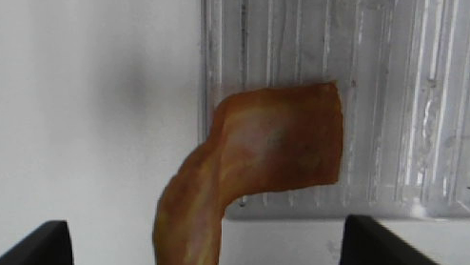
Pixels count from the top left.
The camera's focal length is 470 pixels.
Operator: Compute the distance along the gripper's forward axis from the finger tips to the slice. A rough figure will do.
Robot: 7 centimetres.
Operator: Gripper needs to face the slice. What's the shift across and up/down? A rough figure will do.
Robot: Right: 3 centimetres and up: 0 centimetres.
